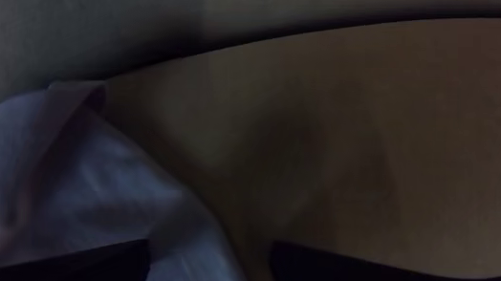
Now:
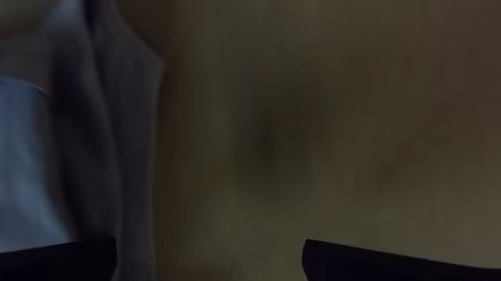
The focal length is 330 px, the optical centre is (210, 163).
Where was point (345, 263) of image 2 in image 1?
on the gripper
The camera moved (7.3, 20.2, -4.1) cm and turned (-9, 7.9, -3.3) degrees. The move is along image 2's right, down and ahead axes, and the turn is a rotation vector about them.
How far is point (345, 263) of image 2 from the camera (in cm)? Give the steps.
Match in image 1: it moves with the camera, so can't triangulate
Estimated depth ~ 8.1 cm
